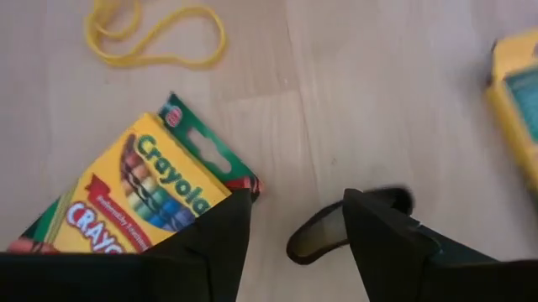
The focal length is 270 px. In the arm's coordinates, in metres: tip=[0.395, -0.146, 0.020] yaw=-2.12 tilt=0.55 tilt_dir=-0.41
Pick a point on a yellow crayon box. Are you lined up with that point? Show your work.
Yellow crayon box: at (146, 188)
Going straight down, the gripper lands at: (296, 202)
Offset right in the picture ~ -0.071 m
Offset up in the picture ~ 0.007 m
Picture right, in the arm's axes = (cos(yaw), sin(yaw)) = (cos(-2.12), sin(-2.12)) = (-0.522, -0.853)
Picture up, in the arm's axes = (-sin(yaw), cos(yaw)) = (0.853, -0.522)
Move = offset right * picture right + offset up * picture up = -0.071 * (-0.522, -0.853) + 0.007 * (0.853, -0.522) = (0.043, 0.057) m
Goal = tip + move = (0.395, -0.146) + (0.043, 0.057) = (0.438, -0.089) m
Distance to move = sqrt(0.043**2 + 0.057**2) = 0.071 m
Lined up (within 0.02 m)? 0.071 >= 0.02, so no
